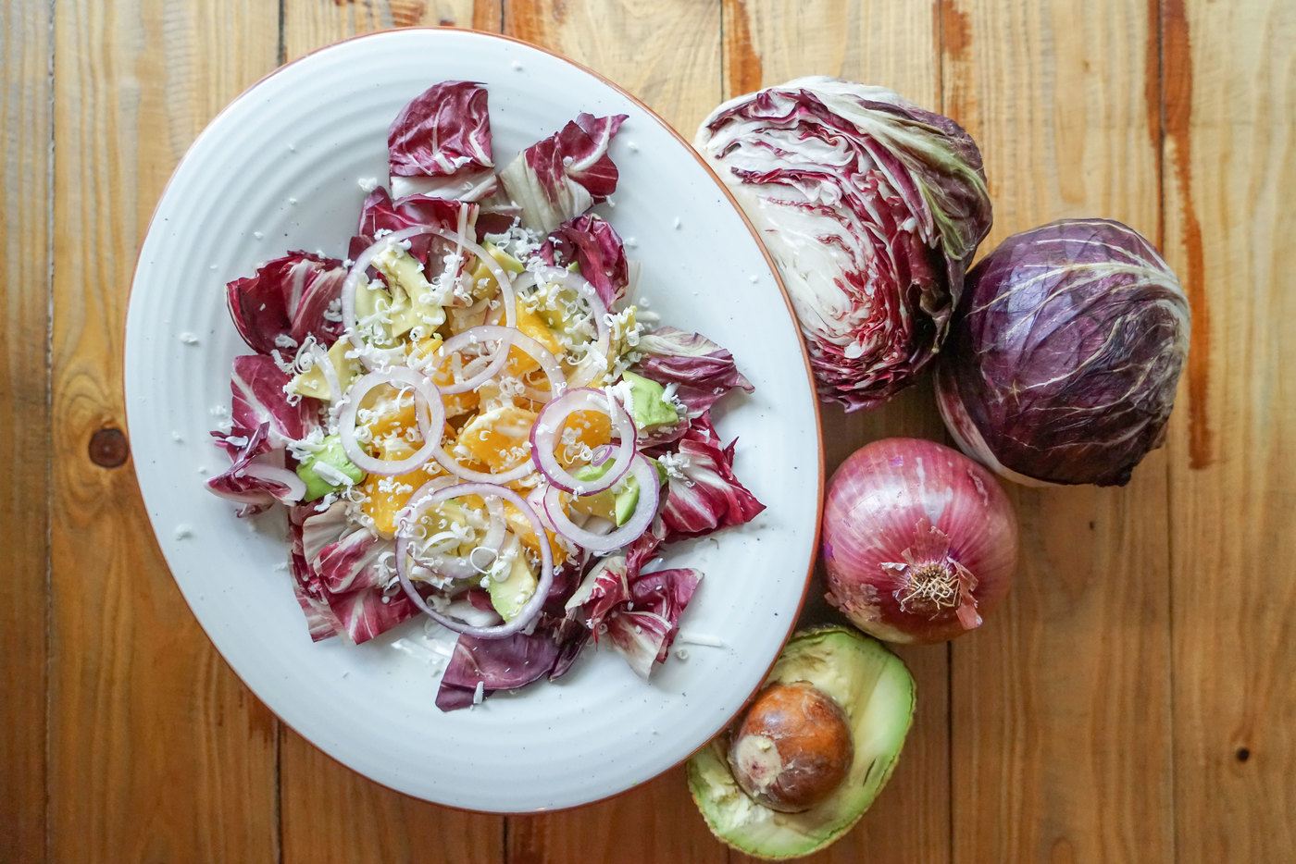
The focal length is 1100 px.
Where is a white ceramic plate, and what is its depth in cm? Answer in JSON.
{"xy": [249, 555], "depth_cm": 41.7}
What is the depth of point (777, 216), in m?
0.446
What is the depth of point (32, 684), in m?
0.487
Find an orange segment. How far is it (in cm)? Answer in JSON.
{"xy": [392, 487], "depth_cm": 41.5}
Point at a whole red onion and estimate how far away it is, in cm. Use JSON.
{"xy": [916, 542], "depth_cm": 43.1}
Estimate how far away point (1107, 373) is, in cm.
41.9
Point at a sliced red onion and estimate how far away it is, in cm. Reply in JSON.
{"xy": [405, 236], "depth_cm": 41.6}
